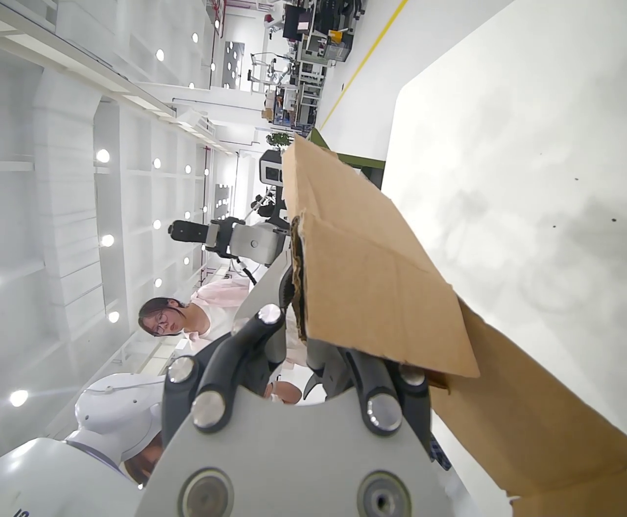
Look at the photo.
Question: Pick the farther one: the surface at <178, 23> or the surface at <505, 38>.
Answer: Looks like the surface at <178, 23>.

Question: Any idea how far the surface at <505, 38> is from the surface at <127, 188>?
Answer: It comes to 5.56 m.

Question: Please report the distance between the lens and the surface at <492, 364>.
Answer: 0.08 m from the camera.

